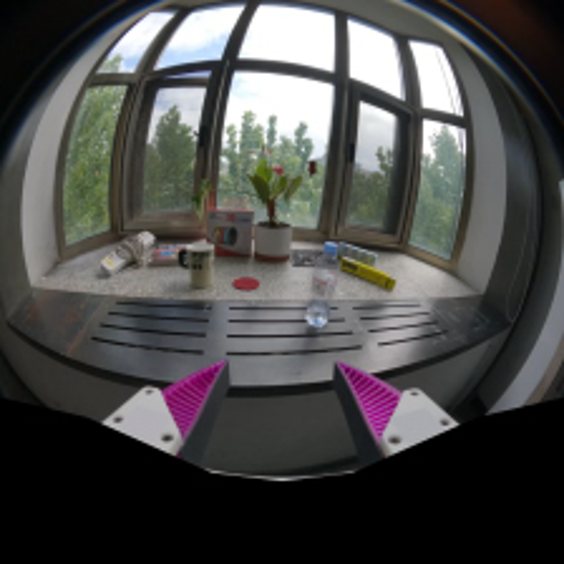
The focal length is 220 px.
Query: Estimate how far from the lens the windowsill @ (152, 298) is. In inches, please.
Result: 23.1 inches.
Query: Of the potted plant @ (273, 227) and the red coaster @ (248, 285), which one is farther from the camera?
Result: The potted plant.
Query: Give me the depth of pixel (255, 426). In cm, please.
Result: 36.9 centimetres.
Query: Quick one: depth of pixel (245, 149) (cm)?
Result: 108.1 centimetres.
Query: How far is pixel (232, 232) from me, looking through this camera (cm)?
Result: 93.7 centimetres.
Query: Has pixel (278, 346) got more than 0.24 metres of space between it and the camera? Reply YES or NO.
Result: YES.
